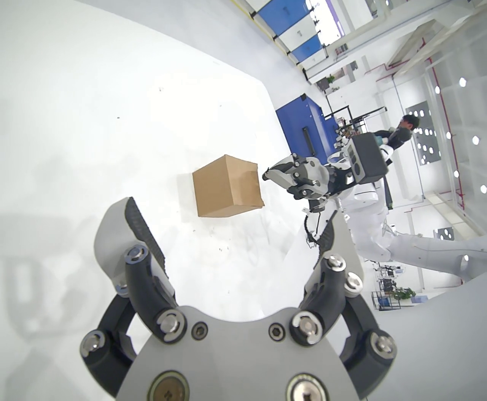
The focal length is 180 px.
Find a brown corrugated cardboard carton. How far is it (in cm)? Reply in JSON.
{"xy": [227, 188], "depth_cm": 26.9}
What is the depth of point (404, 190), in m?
5.27
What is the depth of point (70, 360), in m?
0.15
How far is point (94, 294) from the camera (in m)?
0.17
